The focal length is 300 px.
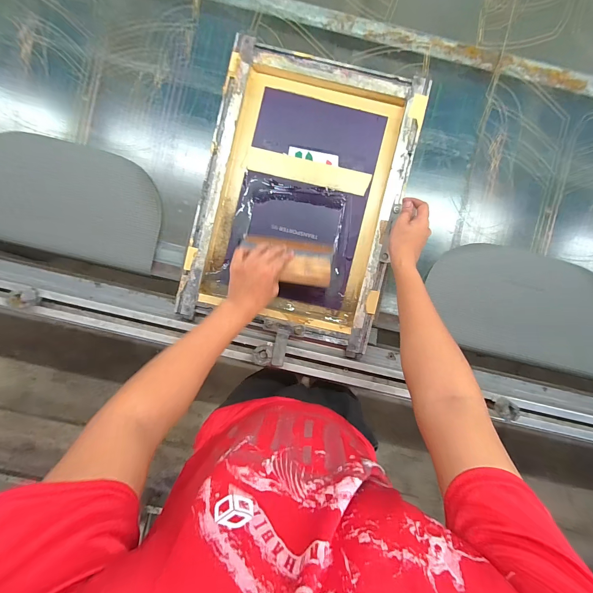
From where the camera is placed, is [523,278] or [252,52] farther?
[523,278]

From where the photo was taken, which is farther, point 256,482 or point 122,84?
point 122,84

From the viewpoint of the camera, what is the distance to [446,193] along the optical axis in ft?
2.012

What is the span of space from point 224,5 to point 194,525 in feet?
2.755

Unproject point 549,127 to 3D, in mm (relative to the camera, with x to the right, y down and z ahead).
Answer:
(523, -348, 583)

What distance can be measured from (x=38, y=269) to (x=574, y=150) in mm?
1142

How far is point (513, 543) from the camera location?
8.88 inches

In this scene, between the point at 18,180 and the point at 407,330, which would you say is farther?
the point at 18,180

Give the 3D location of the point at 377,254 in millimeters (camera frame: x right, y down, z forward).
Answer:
(166, -85, 603)

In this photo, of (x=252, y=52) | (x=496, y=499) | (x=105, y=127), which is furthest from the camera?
(x=105, y=127)

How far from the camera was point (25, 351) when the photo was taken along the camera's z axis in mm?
1388

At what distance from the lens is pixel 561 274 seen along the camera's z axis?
63.3cm

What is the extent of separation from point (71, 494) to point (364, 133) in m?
0.682

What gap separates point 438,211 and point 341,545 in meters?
0.598

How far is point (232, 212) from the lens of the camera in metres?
0.641

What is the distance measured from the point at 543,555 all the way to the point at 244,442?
26.4 centimetres

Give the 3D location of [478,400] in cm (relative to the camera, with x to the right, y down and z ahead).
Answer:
(22.0, 12.4, 35.3)

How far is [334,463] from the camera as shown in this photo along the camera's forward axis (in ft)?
1.097

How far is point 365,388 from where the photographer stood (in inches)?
24.33

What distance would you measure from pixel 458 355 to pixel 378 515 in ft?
0.755

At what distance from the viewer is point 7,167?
66.0cm

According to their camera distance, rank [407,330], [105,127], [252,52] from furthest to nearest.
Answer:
[105,127], [252,52], [407,330]

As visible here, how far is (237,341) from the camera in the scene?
24.96 inches
